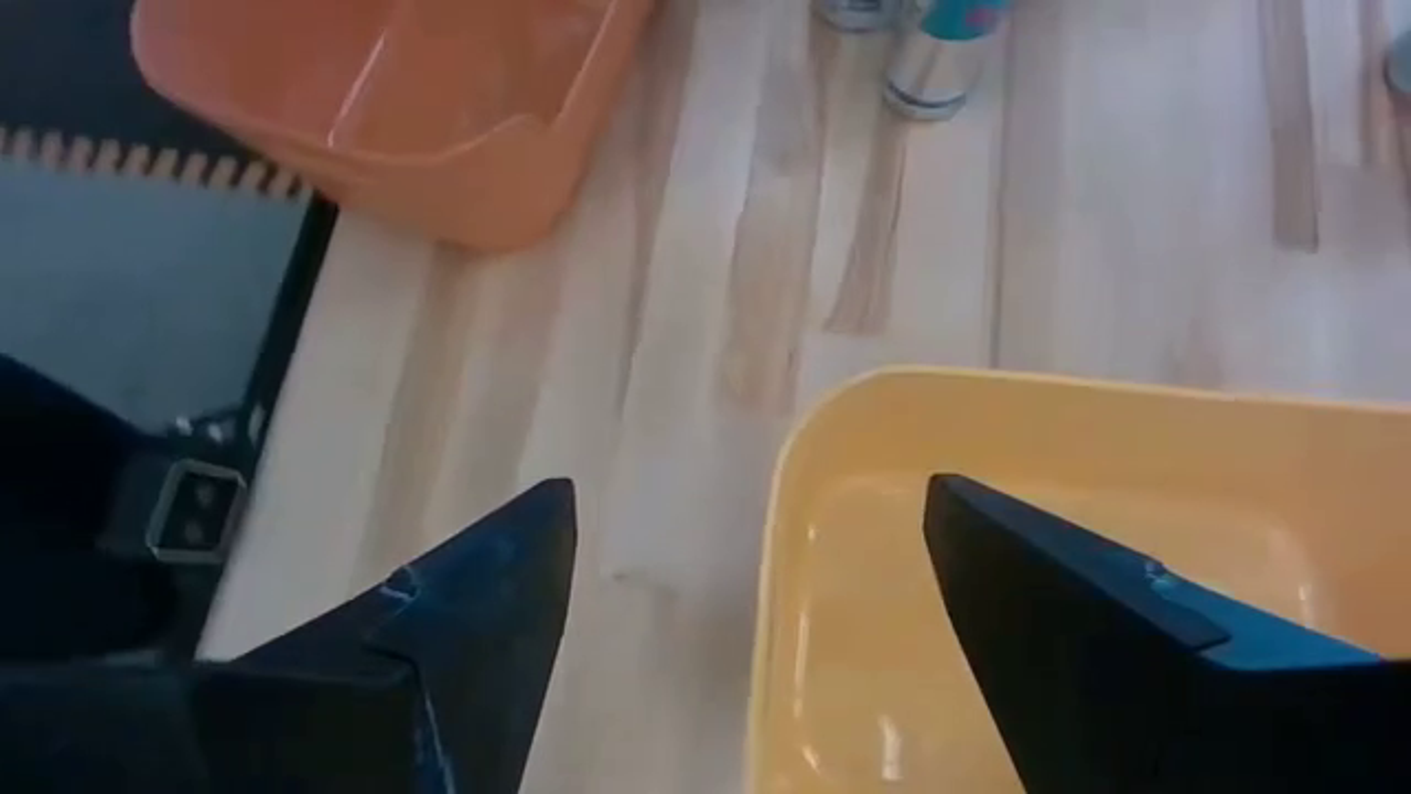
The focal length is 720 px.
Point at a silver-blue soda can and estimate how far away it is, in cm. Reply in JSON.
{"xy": [938, 58], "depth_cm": 36.3}
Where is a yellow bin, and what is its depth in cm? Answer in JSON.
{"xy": [1251, 486], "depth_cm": 31.3}
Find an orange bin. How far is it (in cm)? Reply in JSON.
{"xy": [428, 102], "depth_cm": 42.9}
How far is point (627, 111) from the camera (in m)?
0.42
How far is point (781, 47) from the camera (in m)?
0.42
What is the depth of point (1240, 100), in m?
0.40
